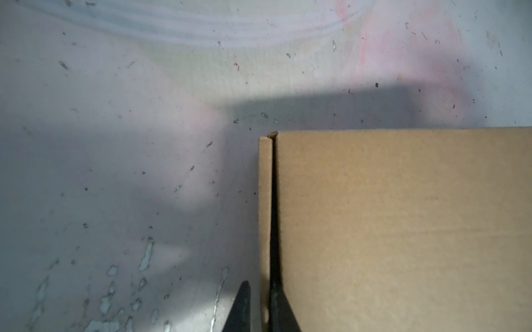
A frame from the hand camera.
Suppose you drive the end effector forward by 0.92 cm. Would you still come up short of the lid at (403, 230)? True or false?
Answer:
true
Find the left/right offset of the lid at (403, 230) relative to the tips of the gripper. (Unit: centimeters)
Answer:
right 8.5 cm
